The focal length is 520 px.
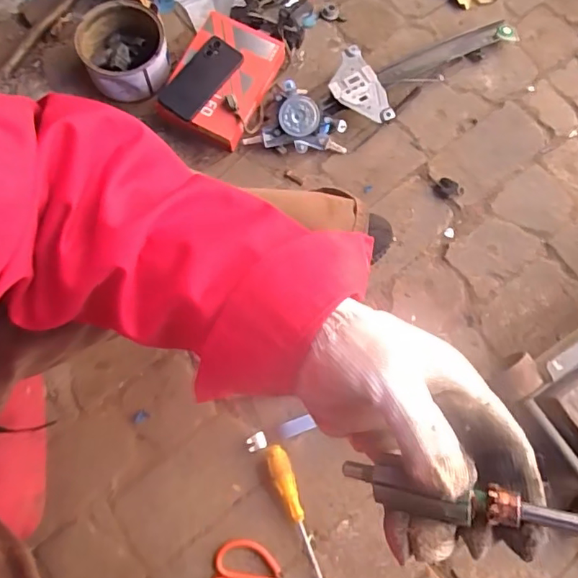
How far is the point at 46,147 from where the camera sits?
0.311 m

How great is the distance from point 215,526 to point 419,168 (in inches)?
26.51

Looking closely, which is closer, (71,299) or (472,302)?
(71,299)

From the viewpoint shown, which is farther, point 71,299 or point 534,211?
point 534,211

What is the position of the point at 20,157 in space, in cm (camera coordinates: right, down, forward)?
(-16.0, -7.8, 29.6)

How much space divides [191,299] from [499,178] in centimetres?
79.6

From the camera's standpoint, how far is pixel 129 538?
804 mm

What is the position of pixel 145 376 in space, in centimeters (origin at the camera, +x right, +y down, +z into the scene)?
(-22.8, 13.5, 83.5)

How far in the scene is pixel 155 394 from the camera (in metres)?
0.832

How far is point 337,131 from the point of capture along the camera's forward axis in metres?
0.897

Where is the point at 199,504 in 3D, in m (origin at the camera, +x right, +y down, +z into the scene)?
(-0.137, 0.318, 0.816)

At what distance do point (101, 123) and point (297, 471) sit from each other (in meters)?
0.640

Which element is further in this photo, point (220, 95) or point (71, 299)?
point (220, 95)

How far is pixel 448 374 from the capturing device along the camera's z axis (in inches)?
11.06

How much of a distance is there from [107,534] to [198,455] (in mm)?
169

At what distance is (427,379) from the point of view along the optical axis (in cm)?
27.8

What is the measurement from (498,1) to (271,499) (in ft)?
3.288

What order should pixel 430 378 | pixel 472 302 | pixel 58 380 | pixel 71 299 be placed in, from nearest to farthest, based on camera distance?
pixel 430 378 < pixel 71 299 < pixel 58 380 < pixel 472 302

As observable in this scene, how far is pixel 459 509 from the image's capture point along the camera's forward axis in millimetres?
252

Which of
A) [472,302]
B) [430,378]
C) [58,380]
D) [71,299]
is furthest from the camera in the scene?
[472,302]

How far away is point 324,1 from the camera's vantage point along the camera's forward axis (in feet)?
3.150

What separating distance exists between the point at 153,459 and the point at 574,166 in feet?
2.870

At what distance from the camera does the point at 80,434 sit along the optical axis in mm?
813
